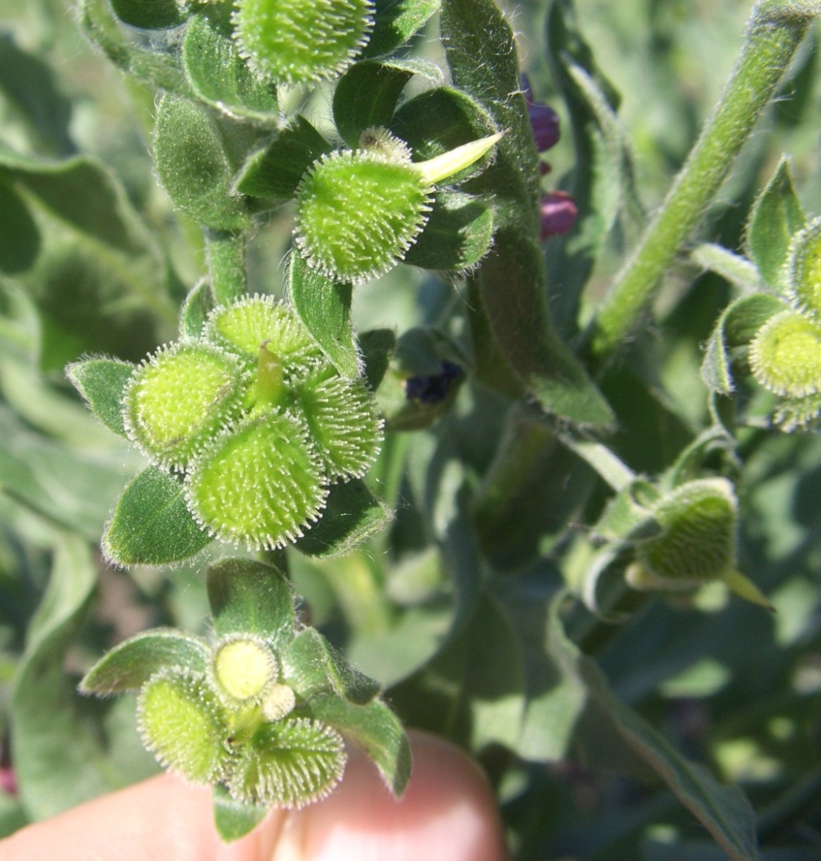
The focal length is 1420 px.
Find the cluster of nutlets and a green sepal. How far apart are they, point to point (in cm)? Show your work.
Cluster of nutlets: pixel (252, 423), depth ≈ 7.3 cm
Green sepal: pixel (196, 165), depth ≈ 7.3 cm
Difference across the image ≈ 1.4 cm
Depth difference = 7.3 − 7.3 = 0.0 cm
Total distance = √(difference across the image² + depth difference²) = √(1.4² + 0.0²) = 1.4 cm
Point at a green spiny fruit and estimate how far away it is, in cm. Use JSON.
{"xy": [360, 209], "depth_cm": 7.1}
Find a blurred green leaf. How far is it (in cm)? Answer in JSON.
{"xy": [60, 713], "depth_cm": 11.9}
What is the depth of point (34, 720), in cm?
11.7
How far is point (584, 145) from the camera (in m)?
0.100
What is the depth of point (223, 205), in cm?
7.4
